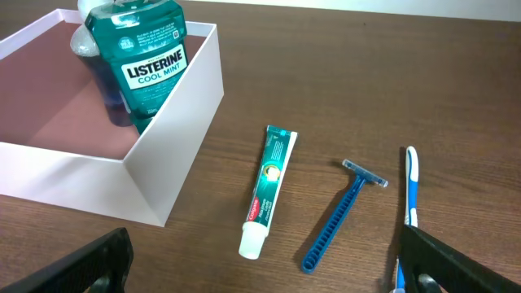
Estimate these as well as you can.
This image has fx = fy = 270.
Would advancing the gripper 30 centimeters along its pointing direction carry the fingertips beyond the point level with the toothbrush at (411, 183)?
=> yes
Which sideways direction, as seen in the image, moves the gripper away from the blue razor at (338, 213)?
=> left
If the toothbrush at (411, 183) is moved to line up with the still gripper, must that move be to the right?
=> no
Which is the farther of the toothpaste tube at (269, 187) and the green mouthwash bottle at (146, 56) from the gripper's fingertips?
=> green mouthwash bottle
